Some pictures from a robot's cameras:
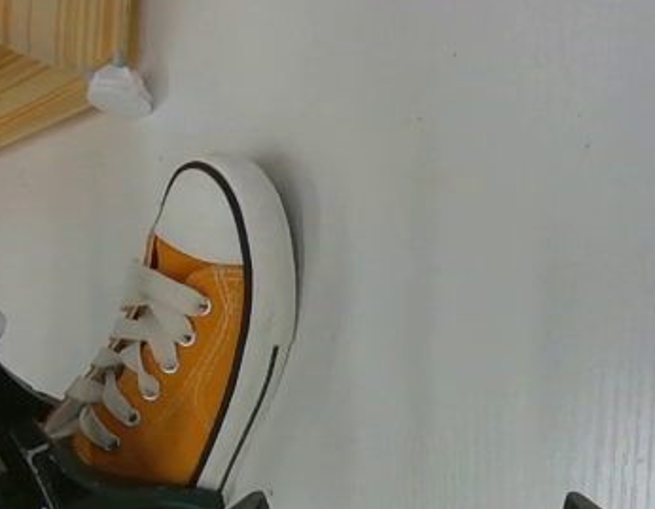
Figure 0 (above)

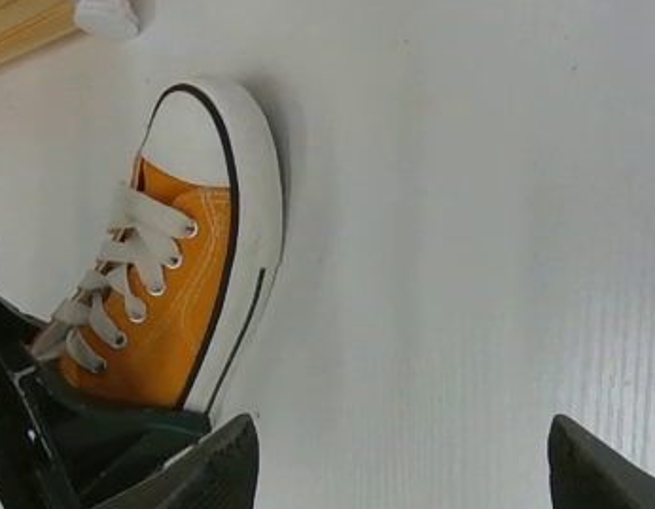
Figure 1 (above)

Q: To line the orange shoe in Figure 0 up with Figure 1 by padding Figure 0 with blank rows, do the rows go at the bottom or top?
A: bottom
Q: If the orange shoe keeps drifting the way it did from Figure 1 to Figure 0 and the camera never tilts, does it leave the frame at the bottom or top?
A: bottom
